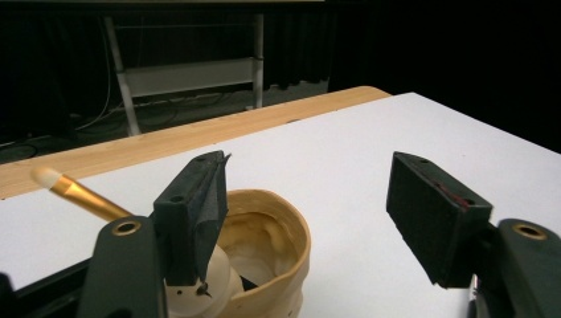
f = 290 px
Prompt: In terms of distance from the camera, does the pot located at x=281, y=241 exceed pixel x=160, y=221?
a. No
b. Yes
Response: b. Yes

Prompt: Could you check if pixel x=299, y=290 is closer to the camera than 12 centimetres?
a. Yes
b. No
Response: b. No

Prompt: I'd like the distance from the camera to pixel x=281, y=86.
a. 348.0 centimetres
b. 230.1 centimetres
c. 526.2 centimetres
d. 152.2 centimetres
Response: b. 230.1 centimetres

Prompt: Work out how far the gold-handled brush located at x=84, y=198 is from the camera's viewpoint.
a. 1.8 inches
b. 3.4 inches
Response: b. 3.4 inches

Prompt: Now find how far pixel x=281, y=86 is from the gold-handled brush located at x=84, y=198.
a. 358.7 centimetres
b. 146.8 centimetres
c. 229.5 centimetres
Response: c. 229.5 centimetres

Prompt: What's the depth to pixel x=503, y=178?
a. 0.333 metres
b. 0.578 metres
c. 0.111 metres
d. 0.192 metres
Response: a. 0.333 metres

